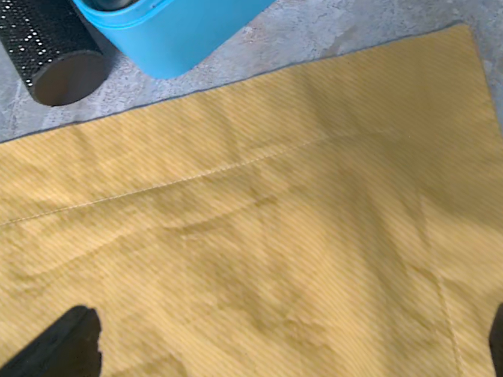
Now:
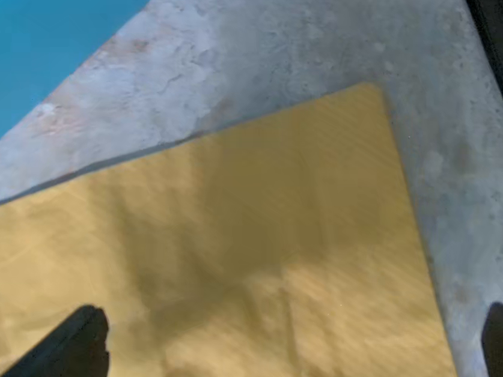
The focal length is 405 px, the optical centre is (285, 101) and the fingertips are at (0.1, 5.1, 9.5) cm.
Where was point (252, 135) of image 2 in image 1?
[387, 51]
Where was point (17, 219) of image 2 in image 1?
[247, 89]
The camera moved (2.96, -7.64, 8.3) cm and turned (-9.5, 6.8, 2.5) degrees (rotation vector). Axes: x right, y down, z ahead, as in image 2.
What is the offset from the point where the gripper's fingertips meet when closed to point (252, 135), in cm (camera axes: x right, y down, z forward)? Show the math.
Match in image 1: (387, 51)
Lens distortion: small
Corrected for the turn = (387, 51) rotated by (9.5, -6.8, -2.5) degrees = (336, -21)
Shift in y = -21 − 135 = -156 px
Pixels from centre = -21 − 101 = -122 px
Depth = (focal length × move down − pixels from centre × move ahead) / shift = (405 × (-7.64) − (-122) × 8.3) / (-156) = (-3094.2 − (-1012.6)) / (-156) = -2081.6 / (-156) = 13.3 cm
Right of the camera = (x − centre x) × depth / focal length = (252 − 285) × 13.3 / 405 = -1.1 cm
Down from the camera = (y − centre y) × depth / focal length = (135 − 101) × 13.3 / 405 = 1.1 cm
Offset = (right, down, depth) − fingertips = (-1.1, 1.1, 13.3) − (0.1, 5.1, 9.5) = (-1.2, -4.0, 3.8) cm
Would closing now pinch that exact spot? no
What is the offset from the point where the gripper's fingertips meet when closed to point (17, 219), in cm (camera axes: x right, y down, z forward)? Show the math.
Match in image 1: (247, 89)
Lens distortion: small
Corrected for the turn = (247, 89) rotated by (9.5, -6.8, -2.5) degrees = (194, 23)
Shift in y = 23 − 219 = -196 px
Pixels from centre = 23 − 101 = -78 px
Depth = (focal length × move down − pixels from centre × move ahead) / shift = (405 × (-7.64) − (-78) × 8.3) / (-196) = (-3094.2 − (-647.4)) / (-196) = -2446.8 / (-196) = 12.5 cm
Right of the camera ≈ -8.4 cm
Down from the camera ≈ 3.4 cm
Offset = (right, down, depth) − fingertips = (-8.4, 3.4, 12.5) − (0.1, 5.1, 9.5) = (-8.5, -1.7, 3.0) cm
Would closing now pinch that exact spot? no
